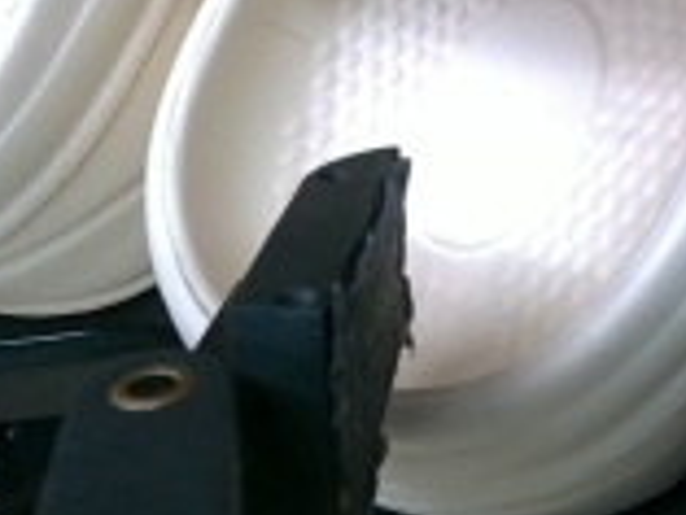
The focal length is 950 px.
> Figure out whether the surface at [216, 399] or the surface at [67, 373] is nearer the camera.
surface at [216, 399]
> The surface at [137, 451] closer than 100 mm to the lens? True or false?
true
> Between the surface at [216, 399] and the surface at [2, 486], how far is it in millimeters? Leave out the unit.
243
